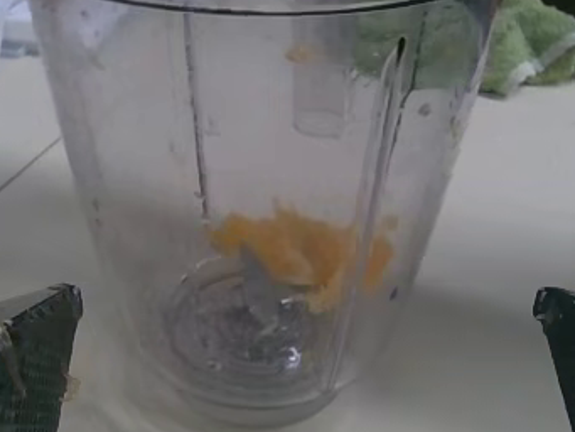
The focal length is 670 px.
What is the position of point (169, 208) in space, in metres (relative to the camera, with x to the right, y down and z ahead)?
(-0.030, -0.002, 0.170)

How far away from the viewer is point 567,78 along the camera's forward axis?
0.503 m

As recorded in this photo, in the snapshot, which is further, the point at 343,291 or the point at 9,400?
the point at 343,291

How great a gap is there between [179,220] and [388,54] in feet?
0.220

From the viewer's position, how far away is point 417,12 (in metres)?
0.138

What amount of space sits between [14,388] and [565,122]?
1.451 feet

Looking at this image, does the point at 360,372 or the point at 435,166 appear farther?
the point at 360,372

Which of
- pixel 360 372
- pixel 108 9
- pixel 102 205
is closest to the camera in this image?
pixel 108 9

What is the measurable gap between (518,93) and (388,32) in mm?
379

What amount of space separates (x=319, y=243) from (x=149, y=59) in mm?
67

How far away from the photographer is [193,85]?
0.140 m

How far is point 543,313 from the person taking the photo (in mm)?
102

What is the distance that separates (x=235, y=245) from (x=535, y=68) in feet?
1.231

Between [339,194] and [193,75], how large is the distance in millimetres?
49

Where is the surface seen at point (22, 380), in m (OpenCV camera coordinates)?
(-0.030, 0.019, 0.073)

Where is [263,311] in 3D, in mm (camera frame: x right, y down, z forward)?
(-7, 28, 194)

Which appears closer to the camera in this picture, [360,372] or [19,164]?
[360,372]

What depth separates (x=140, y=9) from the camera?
0.129 m

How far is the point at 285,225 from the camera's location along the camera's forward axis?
0.559 feet

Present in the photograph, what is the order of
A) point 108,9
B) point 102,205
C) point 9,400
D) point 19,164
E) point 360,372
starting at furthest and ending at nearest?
point 19,164, point 360,372, point 102,205, point 108,9, point 9,400

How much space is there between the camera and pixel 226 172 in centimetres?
15.7

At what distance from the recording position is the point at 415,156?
17.2cm

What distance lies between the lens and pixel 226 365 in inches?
8.32
